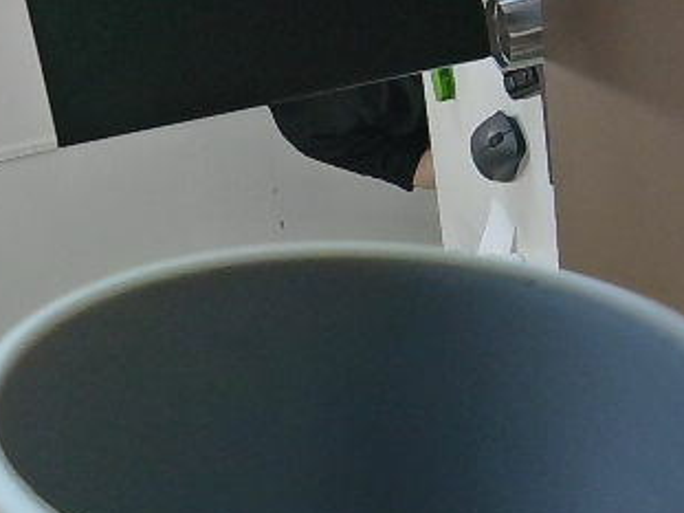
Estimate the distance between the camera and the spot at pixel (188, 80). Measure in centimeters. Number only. 70.5
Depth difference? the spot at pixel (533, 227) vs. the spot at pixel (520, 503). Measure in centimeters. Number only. 102.8
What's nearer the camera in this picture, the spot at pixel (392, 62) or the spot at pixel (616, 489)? spot at pixel (616, 489)
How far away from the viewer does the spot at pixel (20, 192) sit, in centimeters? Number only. 259.8
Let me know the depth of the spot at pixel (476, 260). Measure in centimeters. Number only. 12.1
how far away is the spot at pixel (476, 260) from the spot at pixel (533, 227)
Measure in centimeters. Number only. 105.1
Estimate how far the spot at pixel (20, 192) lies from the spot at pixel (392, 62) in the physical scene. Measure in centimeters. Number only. 206.2
